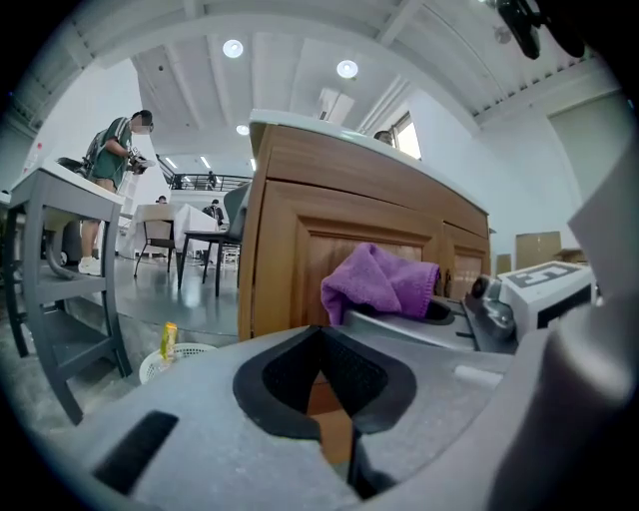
Of the two, the surface at <337, 297> and the surface at <292, 162>, which one is farther back?
surface at <292, 162>
Work out how far the surface at <212, 229> is from the camera's viewpoint. Measure in centimetres. No need to be exact. Digits only.
137
From the camera's point of view, is the surface at <216, 248> more than 100cm away? Return a boolean.
true
Can you tell how far the surface at <422, 217> is from the camera, in centimetres? No need to be exact. Digits only.
20
I'd like to know which is nearer the camera: the surface at <362, 233> or the surface at <410, 129>.
surface at <362, 233>
